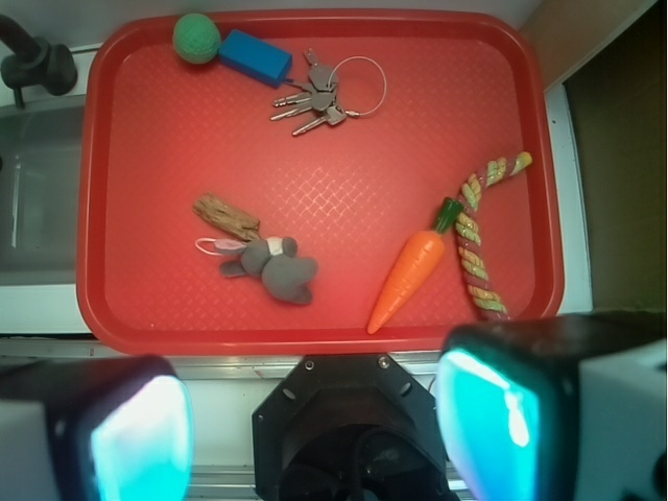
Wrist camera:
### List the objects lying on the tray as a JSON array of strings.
["green ball", "blue block", "bunch of keys", "brown stick-like piece", "grey plush toy", "orange carrot", "twisted striped candy cane"]

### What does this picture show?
A view from above of a red tray holding a few toys, a set of keys and other small items, with the gripper's fingers at the bottom edge.

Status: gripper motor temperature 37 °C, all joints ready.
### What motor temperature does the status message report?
The gripper motor temperature is reported as 37 °C.

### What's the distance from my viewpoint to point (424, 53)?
31.4 centimeters

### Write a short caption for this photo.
Small objects on a red tray

